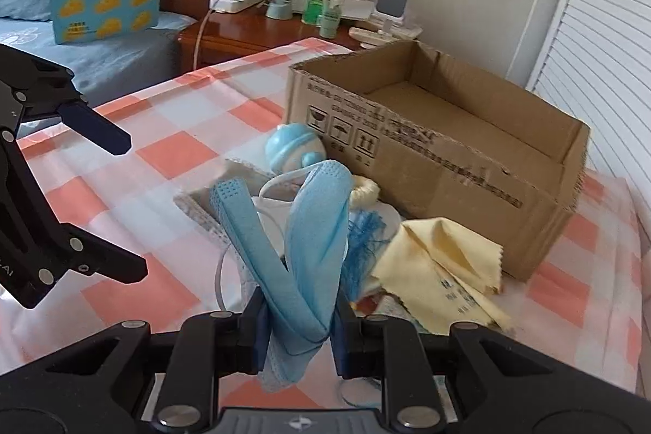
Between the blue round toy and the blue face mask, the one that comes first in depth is the blue face mask.
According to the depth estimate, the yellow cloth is 10 inches from the camera.
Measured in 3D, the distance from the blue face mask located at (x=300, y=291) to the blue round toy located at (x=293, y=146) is 7 inches.
